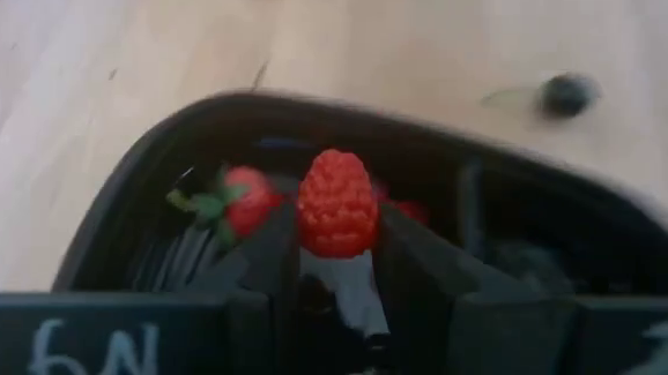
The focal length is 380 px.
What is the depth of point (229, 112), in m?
0.168
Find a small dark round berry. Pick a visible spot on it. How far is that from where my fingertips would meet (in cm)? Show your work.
Where the fingertips would meet: pixel (335, 232), depth: about 10.9 cm
Small dark round berry: pixel (569, 90), depth: about 20.9 cm
Ahead = object depth - fingertip depth = 20.9 - 10.9 = 10.0 cm
Right of the fingertips: about 14.2 cm
Down from the fingertips: about -6.2 cm
Total distance = sqrt(ahead^2 + right^2 + down^2) = sqrt(10.0^2 + 14.2^2 + (-6.2)^2) = 18.4 cm
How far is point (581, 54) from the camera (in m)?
0.245
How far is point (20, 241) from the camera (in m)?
0.185
